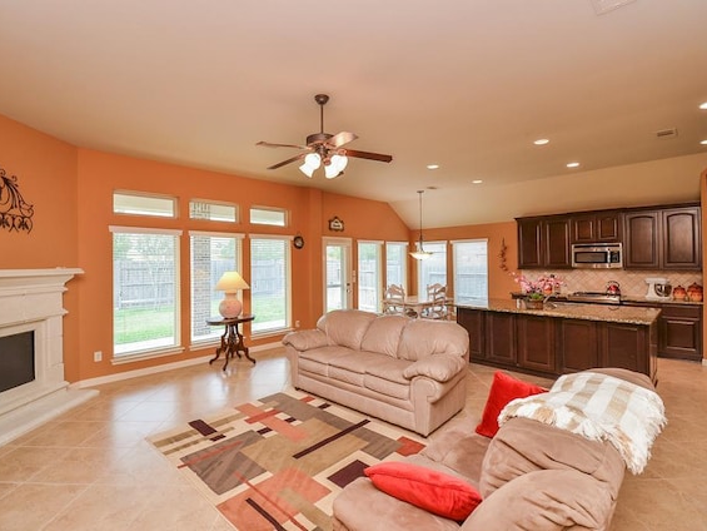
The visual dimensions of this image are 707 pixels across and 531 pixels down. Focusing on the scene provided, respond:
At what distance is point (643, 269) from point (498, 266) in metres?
2.52

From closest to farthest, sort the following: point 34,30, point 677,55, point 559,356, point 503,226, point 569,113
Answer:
point 34,30 < point 677,55 < point 569,113 < point 559,356 < point 503,226

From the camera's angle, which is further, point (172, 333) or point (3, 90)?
point (172, 333)

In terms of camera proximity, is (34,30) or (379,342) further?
(379,342)

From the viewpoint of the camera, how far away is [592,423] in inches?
54.4

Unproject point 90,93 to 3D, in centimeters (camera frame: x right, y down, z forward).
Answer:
(-225, -147, 300)

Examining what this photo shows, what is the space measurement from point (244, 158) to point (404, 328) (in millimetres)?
3126

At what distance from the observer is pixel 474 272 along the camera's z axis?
8.61 meters

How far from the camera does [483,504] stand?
114 cm

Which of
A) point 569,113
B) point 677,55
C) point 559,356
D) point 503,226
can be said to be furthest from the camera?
point 503,226

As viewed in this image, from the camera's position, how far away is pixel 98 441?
3.05 meters

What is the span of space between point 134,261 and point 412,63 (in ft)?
14.2

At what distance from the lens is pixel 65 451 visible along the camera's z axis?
9.46 feet

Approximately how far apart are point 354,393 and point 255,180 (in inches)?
159

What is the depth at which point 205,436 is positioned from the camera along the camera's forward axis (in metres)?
3.17

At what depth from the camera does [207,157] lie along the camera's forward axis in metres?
4.87

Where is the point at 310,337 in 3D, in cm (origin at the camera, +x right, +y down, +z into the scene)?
(-53, 88, 444)

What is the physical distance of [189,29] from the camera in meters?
2.22

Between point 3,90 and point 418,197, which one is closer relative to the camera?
point 3,90

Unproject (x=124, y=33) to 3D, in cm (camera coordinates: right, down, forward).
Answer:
(-145, -147, 223)

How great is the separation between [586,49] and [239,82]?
2535mm

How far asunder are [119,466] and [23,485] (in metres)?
0.59

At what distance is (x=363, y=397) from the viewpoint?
360 centimetres
